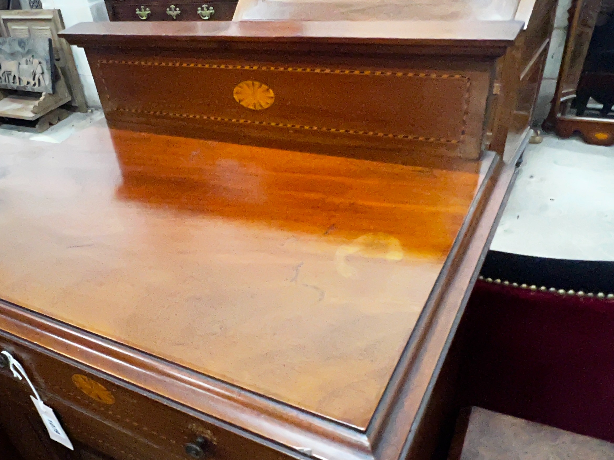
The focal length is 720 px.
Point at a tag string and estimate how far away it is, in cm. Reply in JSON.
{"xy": [20, 372], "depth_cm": 65.2}
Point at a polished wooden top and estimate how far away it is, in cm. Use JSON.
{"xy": [302, 32], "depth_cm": 65.9}
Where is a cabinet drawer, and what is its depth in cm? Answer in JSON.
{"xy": [159, 437], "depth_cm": 58.8}
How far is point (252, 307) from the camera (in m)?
0.517
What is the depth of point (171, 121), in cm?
79.8
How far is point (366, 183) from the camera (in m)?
0.633
